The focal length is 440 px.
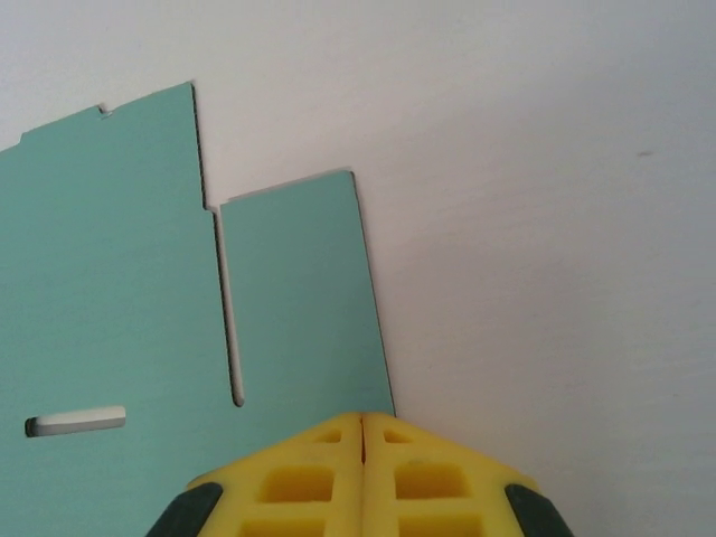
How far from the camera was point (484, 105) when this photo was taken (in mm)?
92

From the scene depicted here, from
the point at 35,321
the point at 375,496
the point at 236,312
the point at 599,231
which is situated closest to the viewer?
the point at 375,496

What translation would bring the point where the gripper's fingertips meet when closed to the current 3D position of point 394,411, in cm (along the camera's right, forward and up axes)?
(0.6, -0.1, 0.5)

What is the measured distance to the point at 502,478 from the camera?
6.5cm

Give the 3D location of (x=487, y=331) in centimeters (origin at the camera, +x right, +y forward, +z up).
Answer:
(2.5, 8.7, -1.3)

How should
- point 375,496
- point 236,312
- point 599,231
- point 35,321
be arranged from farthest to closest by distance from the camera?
1. point 35,321
2. point 236,312
3. point 599,231
4. point 375,496

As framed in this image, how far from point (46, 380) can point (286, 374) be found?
0.077 m

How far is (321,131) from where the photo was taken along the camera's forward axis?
104 mm

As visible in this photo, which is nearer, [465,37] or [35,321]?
[465,37]

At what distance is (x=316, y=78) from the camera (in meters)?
0.106

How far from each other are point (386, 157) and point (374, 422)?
0.057 m

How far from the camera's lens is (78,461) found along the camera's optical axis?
0.118 meters

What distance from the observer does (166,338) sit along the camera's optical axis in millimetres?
113

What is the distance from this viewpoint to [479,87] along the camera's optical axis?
0.305 ft

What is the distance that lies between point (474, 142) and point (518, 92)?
13mm

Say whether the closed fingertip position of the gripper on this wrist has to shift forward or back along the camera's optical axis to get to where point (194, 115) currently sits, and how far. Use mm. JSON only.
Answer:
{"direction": "forward", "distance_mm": 23}

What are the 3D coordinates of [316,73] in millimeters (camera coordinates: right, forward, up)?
(-11, 106, 47)

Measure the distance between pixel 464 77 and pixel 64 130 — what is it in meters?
0.120

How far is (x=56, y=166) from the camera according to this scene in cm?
13.3

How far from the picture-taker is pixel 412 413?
0.297 ft

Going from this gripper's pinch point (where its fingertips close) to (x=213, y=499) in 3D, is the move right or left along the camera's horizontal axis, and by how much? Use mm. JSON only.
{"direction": "left", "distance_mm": 21}

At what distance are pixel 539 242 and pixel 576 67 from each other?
0.036 meters

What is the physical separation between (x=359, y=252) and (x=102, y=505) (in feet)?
0.314

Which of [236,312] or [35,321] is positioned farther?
[35,321]

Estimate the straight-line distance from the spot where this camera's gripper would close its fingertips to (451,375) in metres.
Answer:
0.023

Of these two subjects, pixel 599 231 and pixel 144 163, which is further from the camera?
pixel 144 163

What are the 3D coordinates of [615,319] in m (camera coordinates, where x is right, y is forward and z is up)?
(0.047, 0.080, -0.010)
